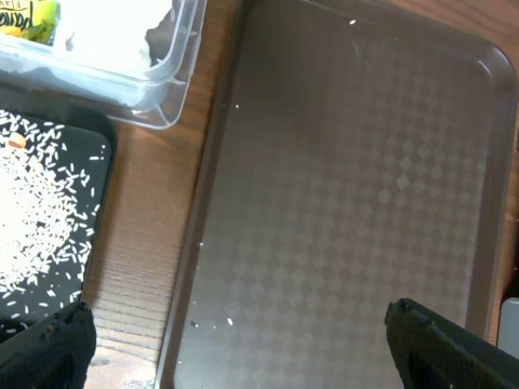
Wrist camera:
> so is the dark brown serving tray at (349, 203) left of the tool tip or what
no
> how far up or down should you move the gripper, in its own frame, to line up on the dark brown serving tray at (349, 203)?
0.079 meters down
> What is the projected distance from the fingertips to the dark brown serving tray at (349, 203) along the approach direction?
0.220 meters
